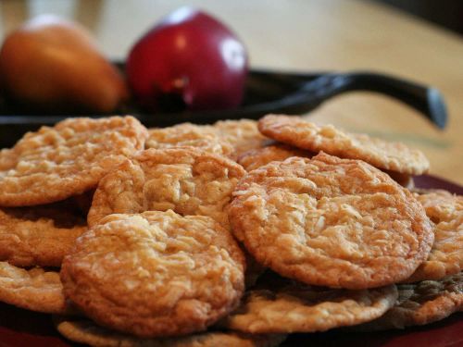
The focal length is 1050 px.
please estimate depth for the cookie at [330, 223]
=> About 378mm
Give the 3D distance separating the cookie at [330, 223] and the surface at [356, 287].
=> About 27mm
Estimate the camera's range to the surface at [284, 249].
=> About 367mm
